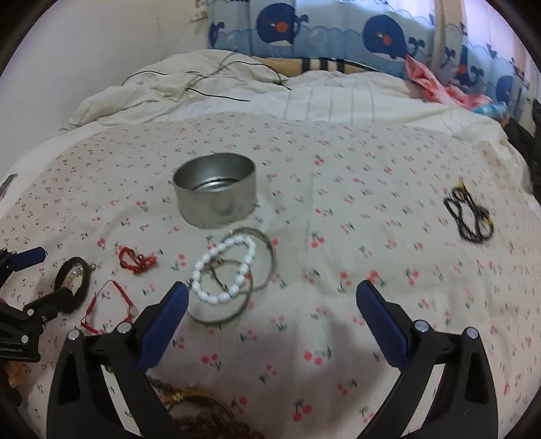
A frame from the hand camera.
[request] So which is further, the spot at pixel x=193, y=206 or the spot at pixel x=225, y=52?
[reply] The spot at pixel x=225, y=52, by depth.
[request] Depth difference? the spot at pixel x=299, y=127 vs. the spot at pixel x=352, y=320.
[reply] Depth difference is 23.3 cm.
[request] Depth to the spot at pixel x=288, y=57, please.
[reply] About 70.2 cm from the camera.
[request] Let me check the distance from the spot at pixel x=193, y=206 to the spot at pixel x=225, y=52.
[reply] 90.7 cm
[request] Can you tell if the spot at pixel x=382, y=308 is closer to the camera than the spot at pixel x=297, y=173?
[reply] yes
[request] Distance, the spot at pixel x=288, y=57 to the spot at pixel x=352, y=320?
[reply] The distance is about 100.3 cm.
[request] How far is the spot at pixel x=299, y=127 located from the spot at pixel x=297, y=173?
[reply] approx 15.2 cm
